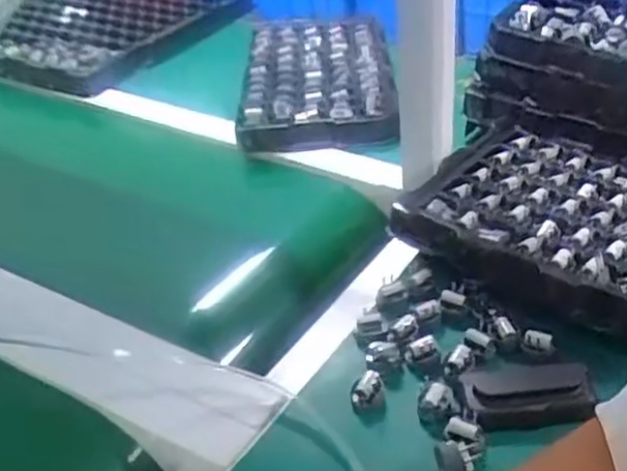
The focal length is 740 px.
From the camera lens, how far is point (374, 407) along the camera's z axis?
576 mm

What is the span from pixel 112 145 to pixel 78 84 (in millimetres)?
230

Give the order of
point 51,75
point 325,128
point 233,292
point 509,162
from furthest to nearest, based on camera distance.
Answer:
1. point 51,75
2. point 325,128
3. point 233,292
4. point 509,162

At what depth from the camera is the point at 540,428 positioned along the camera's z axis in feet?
1.774

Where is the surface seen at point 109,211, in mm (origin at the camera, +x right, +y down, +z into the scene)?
(-253, -28, 970)

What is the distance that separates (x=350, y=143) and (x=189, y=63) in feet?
1.467

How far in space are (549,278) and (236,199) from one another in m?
0.439

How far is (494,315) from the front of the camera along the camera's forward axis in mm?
645

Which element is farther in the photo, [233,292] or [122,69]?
[122,69]

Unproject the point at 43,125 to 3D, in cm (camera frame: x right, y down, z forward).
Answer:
(-38.8, -15.7, 114.7)

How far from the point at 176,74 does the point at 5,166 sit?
0.334 meters

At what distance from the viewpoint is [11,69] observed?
1177 millimetres

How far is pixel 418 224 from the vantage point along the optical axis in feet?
2.257

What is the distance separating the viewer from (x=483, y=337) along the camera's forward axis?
61.1 cm

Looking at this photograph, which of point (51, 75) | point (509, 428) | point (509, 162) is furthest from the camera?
point (51, 75)

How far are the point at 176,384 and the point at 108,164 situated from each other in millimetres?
456

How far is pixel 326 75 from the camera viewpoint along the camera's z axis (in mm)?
1048

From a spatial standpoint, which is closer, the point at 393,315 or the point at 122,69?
the point at 393,315

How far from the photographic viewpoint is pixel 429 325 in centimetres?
63.6

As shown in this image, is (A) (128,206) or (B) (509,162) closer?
(B) (509,162)

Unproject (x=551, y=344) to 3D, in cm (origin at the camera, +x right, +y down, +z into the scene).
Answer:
(19.7, 9.0, 59.2)

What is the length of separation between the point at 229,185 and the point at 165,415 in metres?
0.375

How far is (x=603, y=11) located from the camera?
2.817ft
